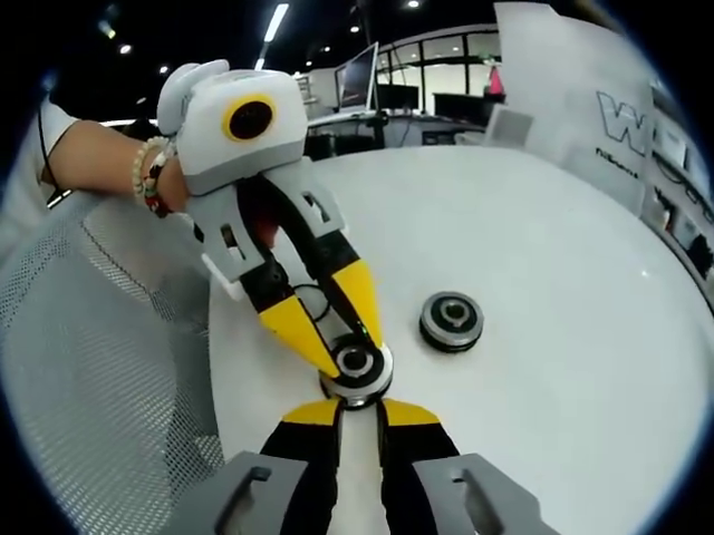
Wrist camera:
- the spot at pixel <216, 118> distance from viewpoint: 7.2cm
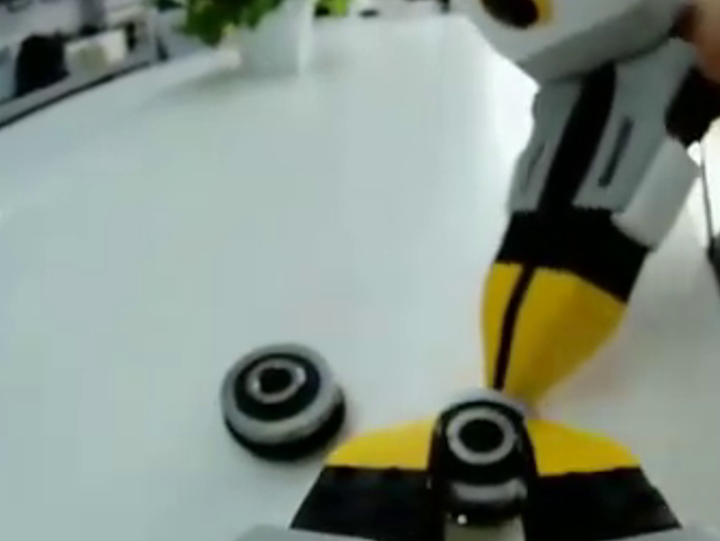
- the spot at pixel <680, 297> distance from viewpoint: 17.8cm
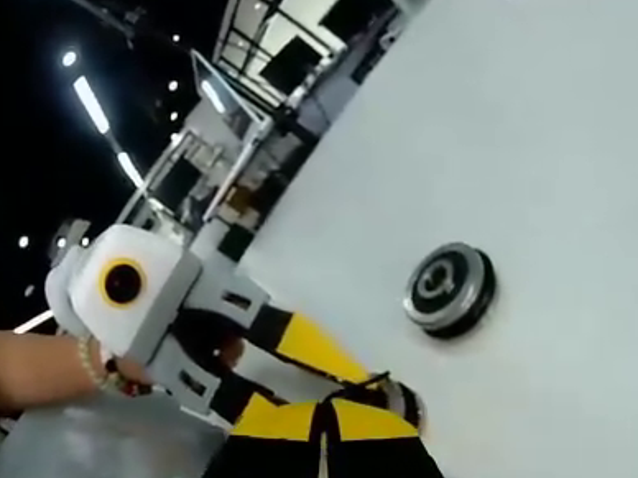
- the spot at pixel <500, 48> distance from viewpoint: 26.8cm
